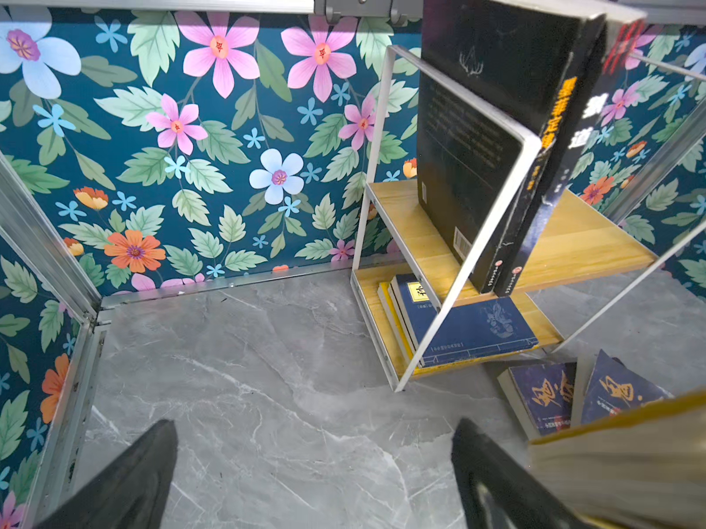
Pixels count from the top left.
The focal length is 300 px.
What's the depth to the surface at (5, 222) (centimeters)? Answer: 32.9 cm.
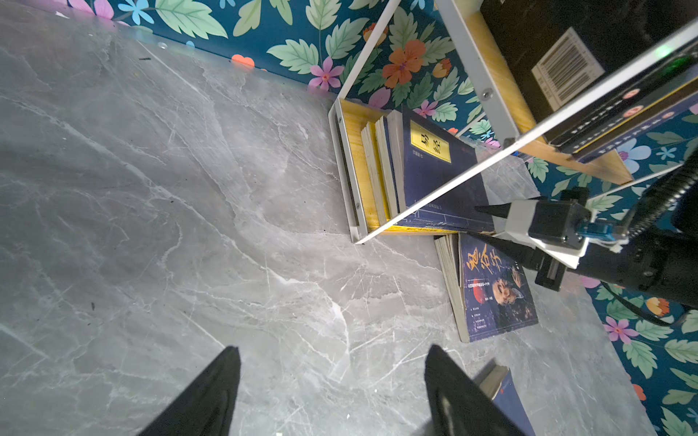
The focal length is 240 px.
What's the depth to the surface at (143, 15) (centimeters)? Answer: 29.4 cm.
